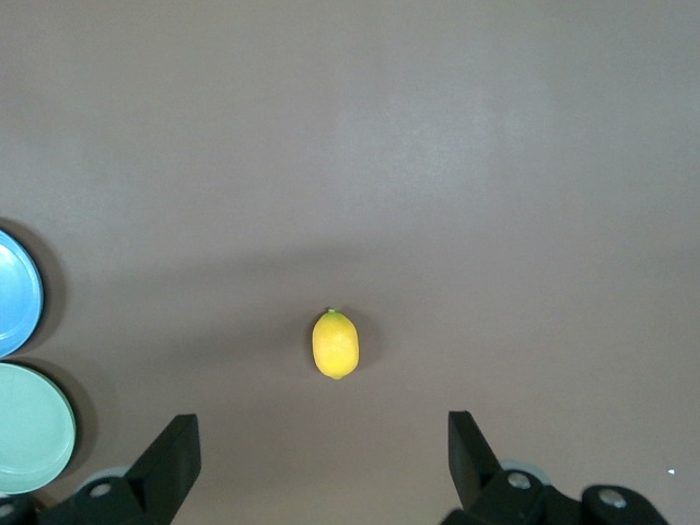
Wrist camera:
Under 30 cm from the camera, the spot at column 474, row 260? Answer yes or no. no
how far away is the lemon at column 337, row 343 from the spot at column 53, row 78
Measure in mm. around 503 mm
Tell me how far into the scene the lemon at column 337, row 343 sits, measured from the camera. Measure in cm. around 53.2 cm
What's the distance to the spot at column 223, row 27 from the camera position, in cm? around 53.2 cm
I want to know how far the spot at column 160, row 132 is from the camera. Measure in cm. around 55.2 cm
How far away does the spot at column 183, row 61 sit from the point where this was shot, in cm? around 53.8 cm
